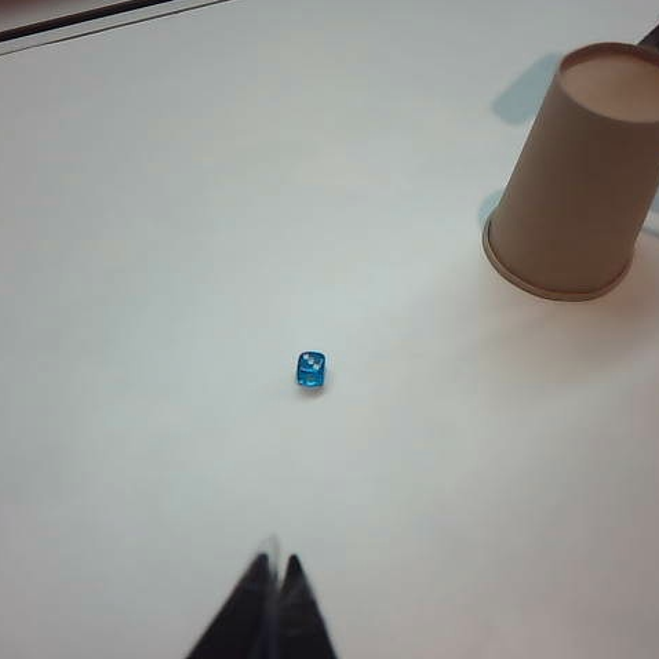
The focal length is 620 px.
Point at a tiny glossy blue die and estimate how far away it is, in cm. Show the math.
Position in the image: (310, 368)
Opposite edges: (310, 352), (310, 386)
Size in the image = 386 − 352 = 34 px
Actual size ≈ 1.5 cm
Depth = focal length × actual size / size in the image = 620 × 1.5 / 34 = 27.4 cm
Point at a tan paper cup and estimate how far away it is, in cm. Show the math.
Position in the image: (561, 230)
Opposite edges: (527, 142), (652, 199)
Size in the image = √((652 − 527)² + (199 − 142)²) = 137 px
Actual size ≈ 5.7 cm
Depth = focal length × actual size / size in the image = 620 × 5.7 / 137 = 25.8 cm
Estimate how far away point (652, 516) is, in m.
0.241
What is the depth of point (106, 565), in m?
0.230
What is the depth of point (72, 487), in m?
0.246
